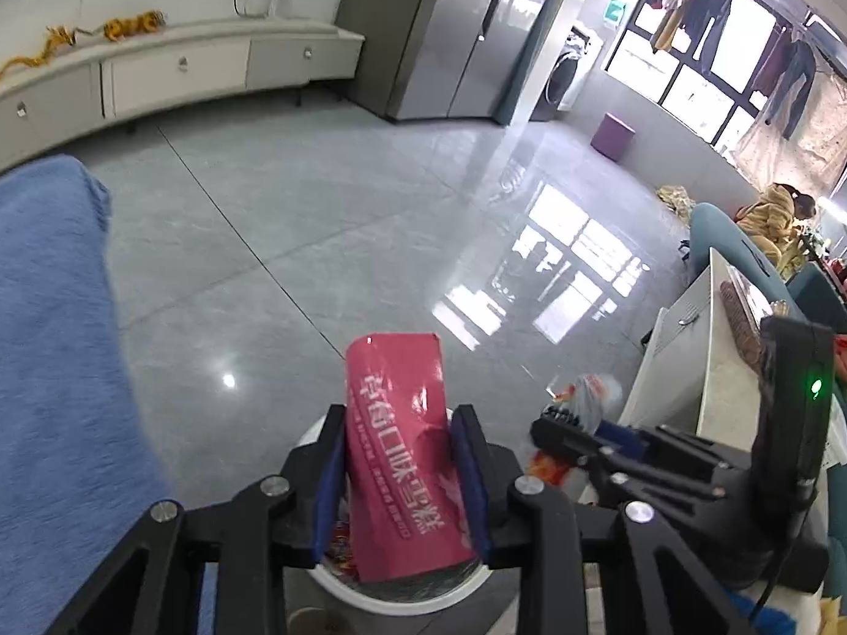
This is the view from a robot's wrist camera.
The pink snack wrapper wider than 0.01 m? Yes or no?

yes

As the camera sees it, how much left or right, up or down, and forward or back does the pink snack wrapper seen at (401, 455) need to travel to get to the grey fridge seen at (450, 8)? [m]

right: 0.210 m, then up: 1.359 m, then forward: 1.111 m

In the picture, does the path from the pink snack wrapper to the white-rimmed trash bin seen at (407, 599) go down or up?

down

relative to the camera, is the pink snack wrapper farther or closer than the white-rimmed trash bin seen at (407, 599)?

closer

